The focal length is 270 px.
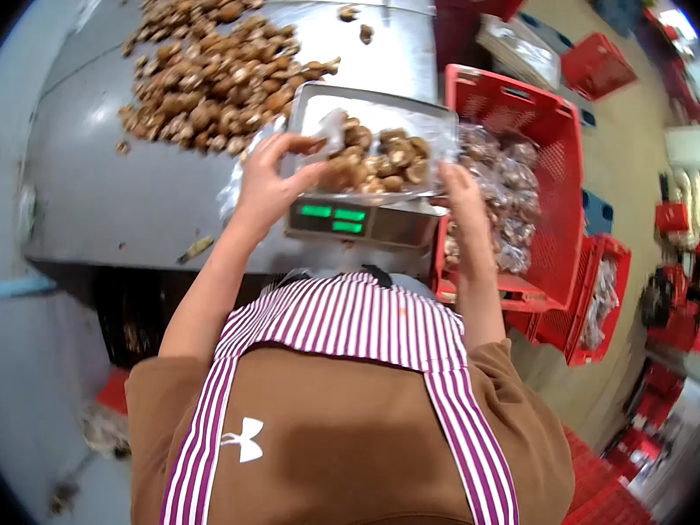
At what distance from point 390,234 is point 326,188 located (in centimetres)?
21.0

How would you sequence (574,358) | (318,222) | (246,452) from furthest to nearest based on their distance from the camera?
(574,358) > (318,222) > (246,452)

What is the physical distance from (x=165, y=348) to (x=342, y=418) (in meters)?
0.277

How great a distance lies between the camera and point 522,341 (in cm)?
166.9

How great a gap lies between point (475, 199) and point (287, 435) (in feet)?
1.144

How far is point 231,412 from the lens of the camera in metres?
0.183

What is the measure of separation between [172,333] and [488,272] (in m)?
0.447

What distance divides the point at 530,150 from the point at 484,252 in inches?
26.18

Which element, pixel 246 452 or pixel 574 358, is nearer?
pixel 246 452

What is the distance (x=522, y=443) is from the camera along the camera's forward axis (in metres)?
0.142

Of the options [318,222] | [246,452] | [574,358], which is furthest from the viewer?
[574,358]

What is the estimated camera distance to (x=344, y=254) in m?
0.632

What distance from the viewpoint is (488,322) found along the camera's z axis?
14.04 inches

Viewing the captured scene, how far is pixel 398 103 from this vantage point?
467 mm

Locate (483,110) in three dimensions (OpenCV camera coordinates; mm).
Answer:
(420, -482, 673)

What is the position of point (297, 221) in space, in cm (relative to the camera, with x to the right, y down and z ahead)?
(-11.4, -8.9, 57.1)

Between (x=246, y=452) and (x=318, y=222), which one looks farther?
(x=318, y=222)

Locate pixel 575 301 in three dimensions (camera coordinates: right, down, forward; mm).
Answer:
(1023, 179, 887)

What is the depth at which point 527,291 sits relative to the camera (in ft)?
1.928

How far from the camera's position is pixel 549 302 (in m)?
0.560

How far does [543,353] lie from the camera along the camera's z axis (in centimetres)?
174.5

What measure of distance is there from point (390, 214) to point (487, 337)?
0.300 metres
